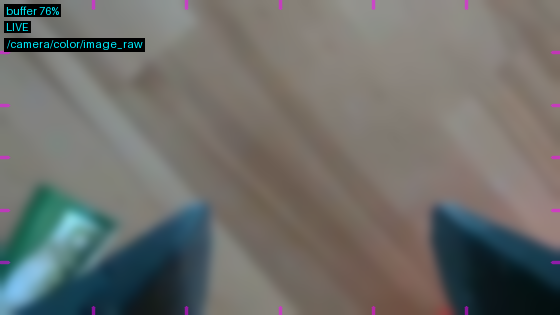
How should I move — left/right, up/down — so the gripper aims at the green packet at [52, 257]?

9.3 centimeters left and 4.3 centimeters down

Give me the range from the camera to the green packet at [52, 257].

~16.8 centimeters

